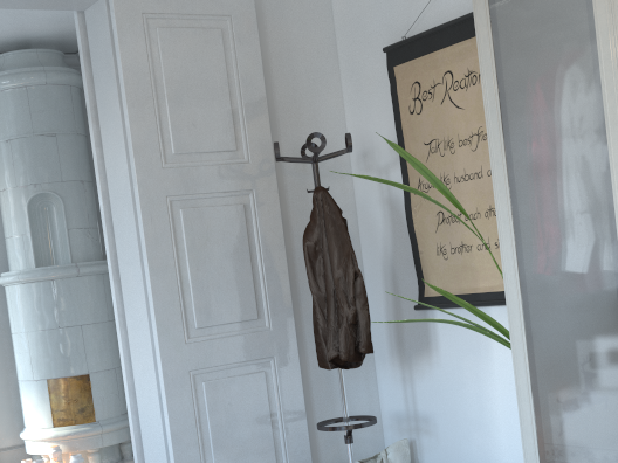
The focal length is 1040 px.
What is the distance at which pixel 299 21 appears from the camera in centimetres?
478

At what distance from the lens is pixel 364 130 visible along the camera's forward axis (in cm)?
477

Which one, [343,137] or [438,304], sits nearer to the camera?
[438,304]

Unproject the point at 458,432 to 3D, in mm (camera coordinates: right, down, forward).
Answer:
(638, 857, 4407)

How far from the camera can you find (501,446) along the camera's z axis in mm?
4202

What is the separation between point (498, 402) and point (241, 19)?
1.93 metres

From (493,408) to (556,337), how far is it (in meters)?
1.36

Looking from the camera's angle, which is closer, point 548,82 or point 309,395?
point 309,395

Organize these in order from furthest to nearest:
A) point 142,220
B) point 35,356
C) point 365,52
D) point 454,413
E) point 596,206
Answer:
point 35,356 > point 596,206 > point 365,52 > point 454,413 > point 142,220

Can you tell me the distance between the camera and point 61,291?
21.4 ft

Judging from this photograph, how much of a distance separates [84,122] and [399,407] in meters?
3.70

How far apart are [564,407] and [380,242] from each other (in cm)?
158

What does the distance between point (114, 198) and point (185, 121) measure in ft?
1.46

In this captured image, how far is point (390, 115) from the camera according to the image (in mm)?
4616

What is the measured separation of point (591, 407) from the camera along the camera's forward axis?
17.0 feet

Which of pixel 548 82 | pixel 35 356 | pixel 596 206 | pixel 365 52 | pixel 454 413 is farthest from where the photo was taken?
pixel 35 356

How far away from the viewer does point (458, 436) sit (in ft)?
14.5

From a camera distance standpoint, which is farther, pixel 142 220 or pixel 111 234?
pixel 111 234

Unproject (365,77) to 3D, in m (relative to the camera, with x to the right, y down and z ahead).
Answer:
(0.25, -0.68, 4.74)

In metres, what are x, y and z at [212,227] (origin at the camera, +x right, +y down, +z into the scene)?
(-0.40, -0.02, 4.32)

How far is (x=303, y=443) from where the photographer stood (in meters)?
4.47

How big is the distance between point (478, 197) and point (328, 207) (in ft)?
1.95

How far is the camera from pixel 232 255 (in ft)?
14.3
